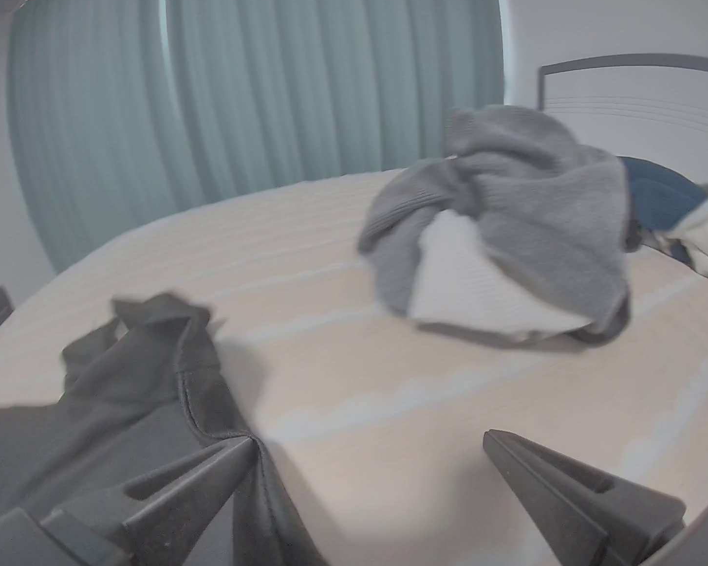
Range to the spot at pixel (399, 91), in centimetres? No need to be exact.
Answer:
109
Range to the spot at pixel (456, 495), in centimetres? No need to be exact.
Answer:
7
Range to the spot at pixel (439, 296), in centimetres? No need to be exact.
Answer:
14
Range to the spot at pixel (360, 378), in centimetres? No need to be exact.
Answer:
12
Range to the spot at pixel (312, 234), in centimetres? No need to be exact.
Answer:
33
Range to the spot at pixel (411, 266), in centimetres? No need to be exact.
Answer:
16
